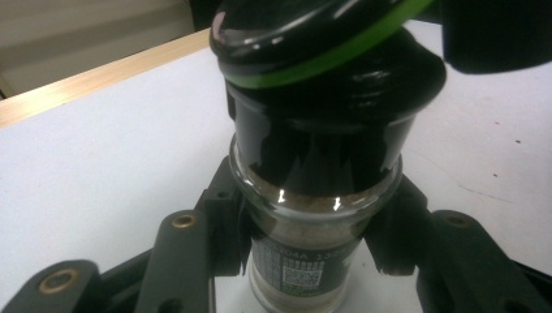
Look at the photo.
What's the z-distance of the black cap at pixel <326, 123> from the camera in metres? Format: JSON
Answer: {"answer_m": 0.043}
What's the z-distance of the surface at <491, 164> from the camera in metres? Format: JSON
Answer: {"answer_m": 0.178}
What's the z-distance of the surface at <69, 63> from the camera in metres? Format: JSON
Answer: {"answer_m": 1.162}
